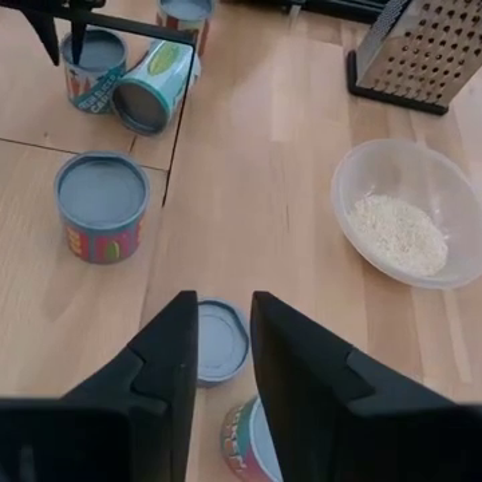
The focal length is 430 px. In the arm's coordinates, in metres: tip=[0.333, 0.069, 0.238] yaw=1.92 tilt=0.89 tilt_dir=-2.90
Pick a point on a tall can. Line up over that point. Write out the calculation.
Tall can: pixel (249, 454)
Going straight down, the gripper lands at: (153, 429)
Gap right in the image ~ 0.055 m
Gap up in the image ~ -0.021 m
Image right, in the arm's axes = (cos(yaw), sin(yaw)) = (cos(1.92), sin(1.92)) = (-0.342, 0.940)
Image up, in the arm's axes = (-sin(yaw), cos(yaw)) = (-0.940, -0.342)
Move = gap right * image right + gap up * image up = 0.055 * (-0.342, 0.940) + (-0.021) * (-0.940, -0.342) = (0.001, 0.059) m
New position = tip + move = (0.333, 0.069) + (0.001, 0.059) = (0.334, 0.128) m
Distance to move = sqrt(0.001**2 + 0.059**2) = 0.059 m
Already lined up (within 0.02 m)? 0.059 >= 0.02, so no
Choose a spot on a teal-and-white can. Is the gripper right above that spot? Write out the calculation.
Teal-and-white can: pixel (150, 87)
Going straight down, the gripper lands at: (153, 429)
Gap right in the image ~ -0.016 m
Gap up in the image ~ 0.288 m
Image right, in the arm's axes = (cos(yaw), sin(yaw)) = (cos(1.92), sin(1.92)) = (-0.342, 0.940)
Image up, in the arm's axes = (-sin(yaw), cos(yaw)) = (-0.940, -0.342)
Move = gap right * image right + gap up * image up = -0.016 * (-0.342, 0.940) + 0.288 * (-0.940, -0.342) = (-0.265, -0.114) m
New position = tip + move = (0.333, 0.069) + (-0.265, -0.114) = (0.068, -0.045) m
Distance to move = sqrt((-0.265)**2 + (-0.114)**2) = 0.288 m
Lined up (within 0.02 m)? 0.288 >= 0.02, so no
